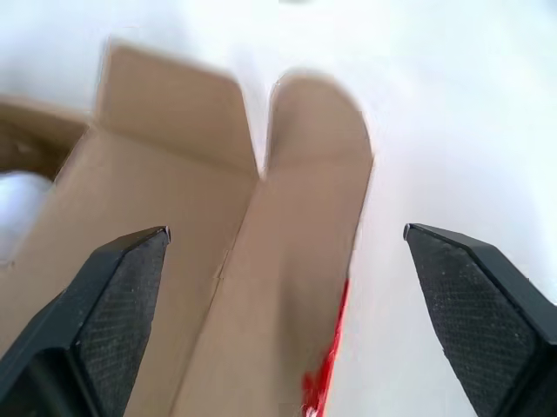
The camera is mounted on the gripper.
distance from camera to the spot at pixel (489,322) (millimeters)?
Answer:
64 mm
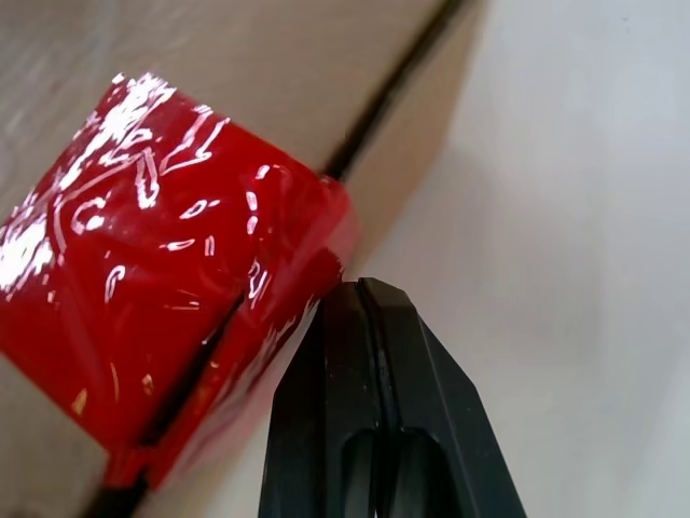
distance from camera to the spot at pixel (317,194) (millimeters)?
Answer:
64 mm
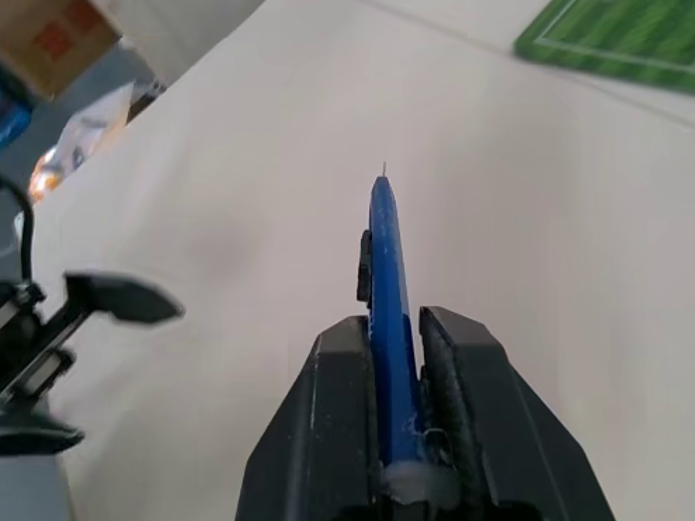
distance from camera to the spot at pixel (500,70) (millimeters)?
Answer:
367 mm
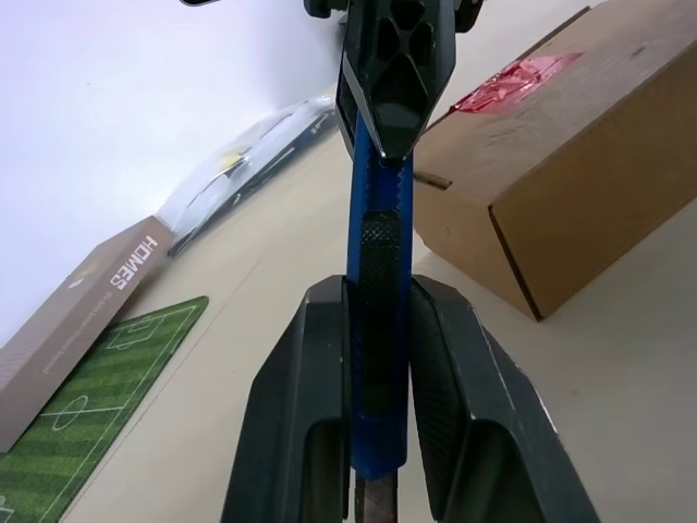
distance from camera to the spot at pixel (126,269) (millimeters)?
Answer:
480 mm
